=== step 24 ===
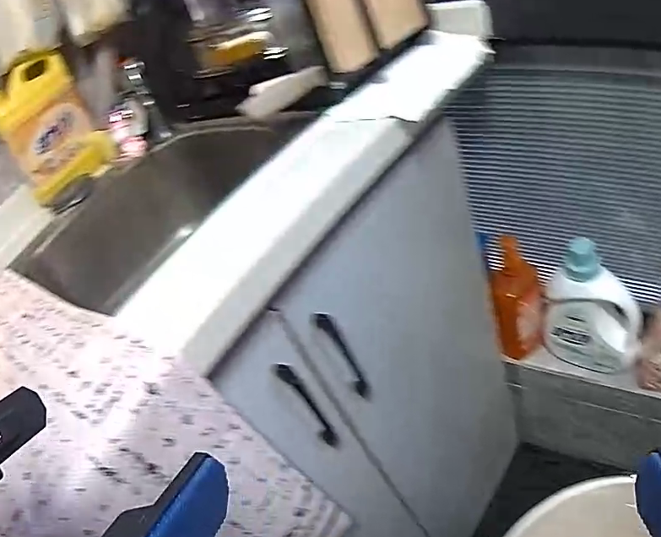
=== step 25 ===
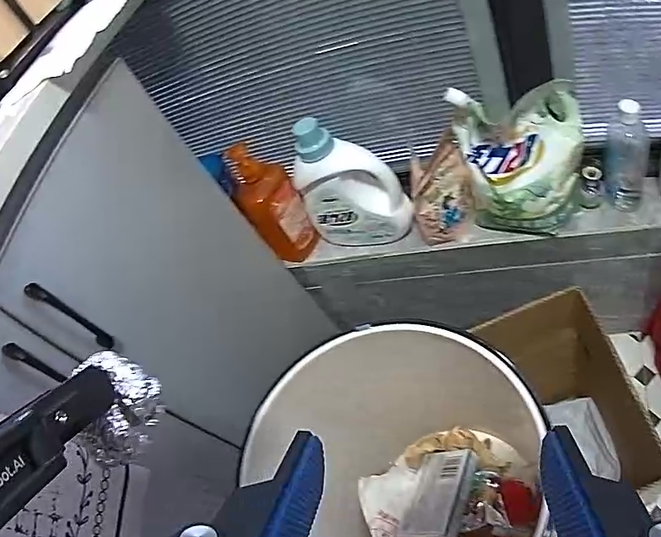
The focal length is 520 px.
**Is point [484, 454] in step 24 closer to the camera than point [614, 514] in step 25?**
no

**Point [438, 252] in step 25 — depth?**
approx. 84 centimetres

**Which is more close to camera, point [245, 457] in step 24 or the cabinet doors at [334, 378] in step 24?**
point [245, 457] in step 24

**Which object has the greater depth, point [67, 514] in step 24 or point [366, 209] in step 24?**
point [366, 209] in step 24

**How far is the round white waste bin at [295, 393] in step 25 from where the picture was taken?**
approx. 42 centimetres

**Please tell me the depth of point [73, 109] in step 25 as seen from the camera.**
approx. 50 centimetres

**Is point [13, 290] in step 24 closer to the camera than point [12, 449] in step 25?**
no

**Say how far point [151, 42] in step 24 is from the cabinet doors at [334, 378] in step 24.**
approx. 56 centimetres

